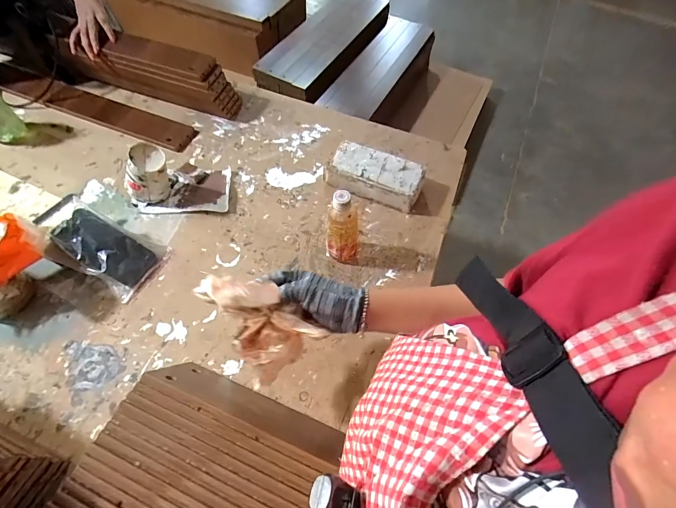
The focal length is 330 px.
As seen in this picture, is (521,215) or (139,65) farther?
(521,215)

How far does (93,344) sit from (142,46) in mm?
723

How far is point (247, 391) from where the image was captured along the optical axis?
1.776 feet

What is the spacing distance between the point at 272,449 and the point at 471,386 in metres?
0.311

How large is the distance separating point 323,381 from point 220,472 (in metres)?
0.206

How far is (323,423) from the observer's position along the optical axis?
52.7cm

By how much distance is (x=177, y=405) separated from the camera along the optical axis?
1.455 ft

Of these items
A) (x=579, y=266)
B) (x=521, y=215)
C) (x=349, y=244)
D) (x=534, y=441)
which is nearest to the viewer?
(x=534, y=441)

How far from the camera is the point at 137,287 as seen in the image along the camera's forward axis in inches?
25.78

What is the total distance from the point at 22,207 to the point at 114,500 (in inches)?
23.45

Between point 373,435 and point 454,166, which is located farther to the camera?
point 454,166

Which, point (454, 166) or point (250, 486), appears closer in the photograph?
point (250, 486)

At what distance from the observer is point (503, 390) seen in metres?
0.197

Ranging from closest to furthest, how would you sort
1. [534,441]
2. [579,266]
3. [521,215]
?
[534,441], [579,266], [521,215]

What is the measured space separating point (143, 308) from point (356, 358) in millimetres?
413

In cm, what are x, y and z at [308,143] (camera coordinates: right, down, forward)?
(-7.8, -28.9, 88.3)

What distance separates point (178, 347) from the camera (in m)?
0.599

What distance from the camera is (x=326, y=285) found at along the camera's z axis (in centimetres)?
41.1

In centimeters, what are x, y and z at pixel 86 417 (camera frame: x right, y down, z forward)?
(-39.9, 26.0, 53.4)

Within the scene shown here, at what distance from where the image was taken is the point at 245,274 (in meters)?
0.678

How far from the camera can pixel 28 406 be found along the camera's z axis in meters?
0.540

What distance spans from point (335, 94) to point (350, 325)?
1788mm

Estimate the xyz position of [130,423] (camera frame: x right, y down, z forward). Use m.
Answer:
(-0.268, 0.219, 0.432)
